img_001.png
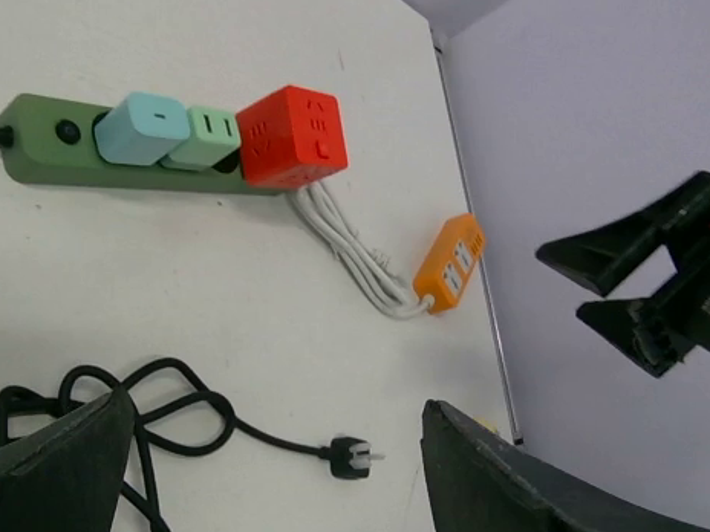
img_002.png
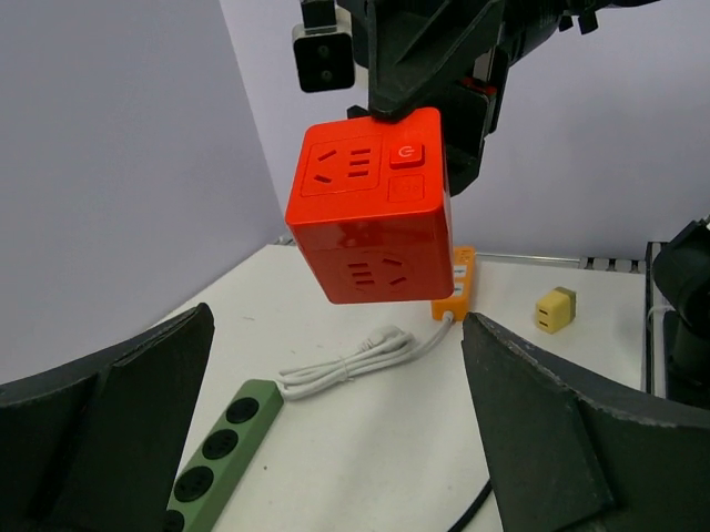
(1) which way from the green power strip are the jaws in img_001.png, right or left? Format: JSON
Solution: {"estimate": "right"}
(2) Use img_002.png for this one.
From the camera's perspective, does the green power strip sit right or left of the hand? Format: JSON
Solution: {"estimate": "left"}
